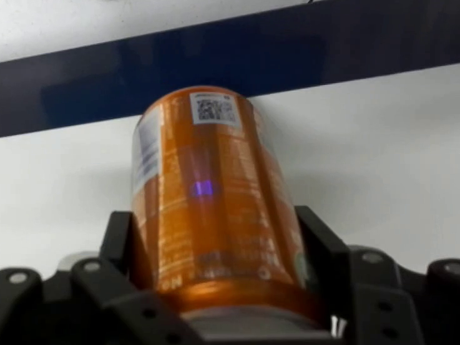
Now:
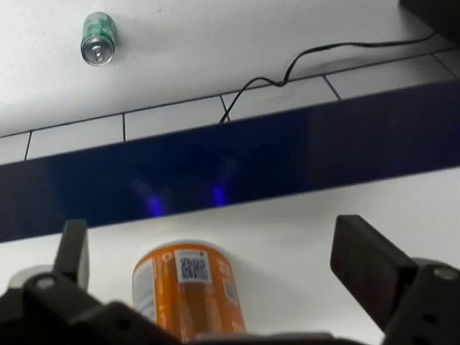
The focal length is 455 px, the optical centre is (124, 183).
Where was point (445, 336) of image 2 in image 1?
on the gripper
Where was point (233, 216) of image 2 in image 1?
hidden
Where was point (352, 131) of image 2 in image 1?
[373, 22]
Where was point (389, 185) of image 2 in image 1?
[414, 78]
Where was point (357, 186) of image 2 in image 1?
[375, 78]
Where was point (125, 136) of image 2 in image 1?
hidden
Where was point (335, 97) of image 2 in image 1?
hidden
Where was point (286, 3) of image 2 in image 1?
out of view
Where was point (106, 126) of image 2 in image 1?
hidden
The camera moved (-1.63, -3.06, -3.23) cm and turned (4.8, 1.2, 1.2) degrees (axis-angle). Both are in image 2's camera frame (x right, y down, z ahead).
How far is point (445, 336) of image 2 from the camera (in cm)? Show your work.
Same point in image 1: it moves with the camera, so can't triangulate
Estimated depth ≈ 8.4 cm
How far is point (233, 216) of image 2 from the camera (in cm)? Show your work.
Same point in image 1: hidden, so can't triangulate
Estimated depth ≈ 23.5 cm
